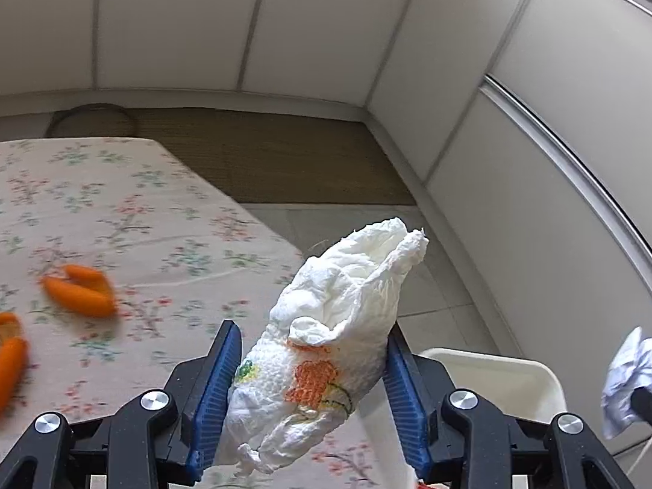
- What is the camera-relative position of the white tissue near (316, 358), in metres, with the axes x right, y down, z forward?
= (0.001, 0.032, 0.096)
